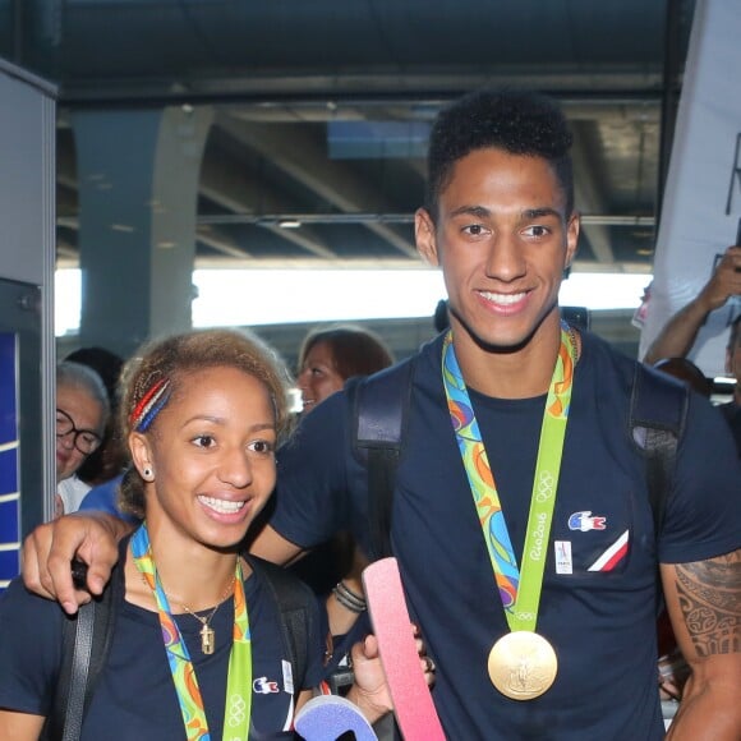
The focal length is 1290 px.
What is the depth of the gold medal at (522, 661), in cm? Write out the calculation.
Endpoints: (487, 665), (558, 665)
True size ≈ 12.8 cm
Size in the image = 558 - 487 = 71 px
Depth = focal length · true size / size in the image = 1290 · 12.8 / 71 = 232.6 cm
